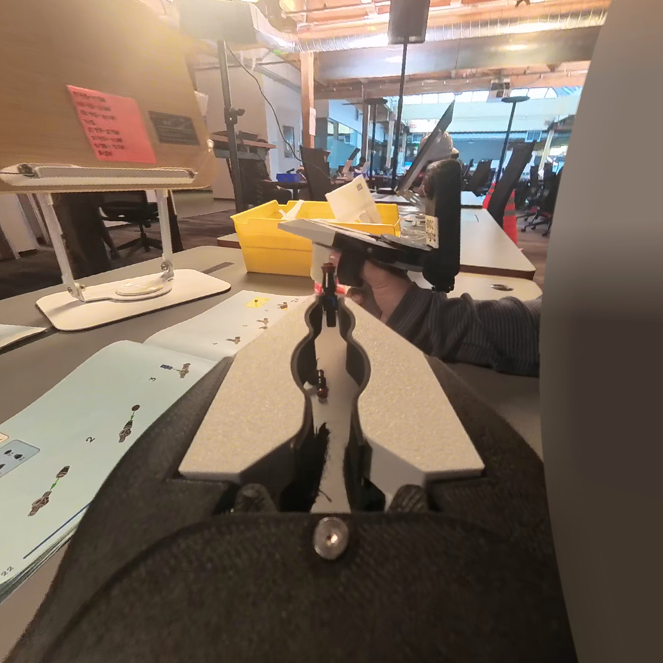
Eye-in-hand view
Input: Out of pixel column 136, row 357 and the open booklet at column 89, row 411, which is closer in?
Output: open booklet at column 89, row 411
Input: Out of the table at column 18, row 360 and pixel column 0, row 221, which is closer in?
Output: table at column 18, row 360
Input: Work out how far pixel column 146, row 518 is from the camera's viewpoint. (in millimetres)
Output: 57
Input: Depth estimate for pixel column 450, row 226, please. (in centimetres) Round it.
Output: 30
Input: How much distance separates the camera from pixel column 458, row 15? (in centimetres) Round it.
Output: 427
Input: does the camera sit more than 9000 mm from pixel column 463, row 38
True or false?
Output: False
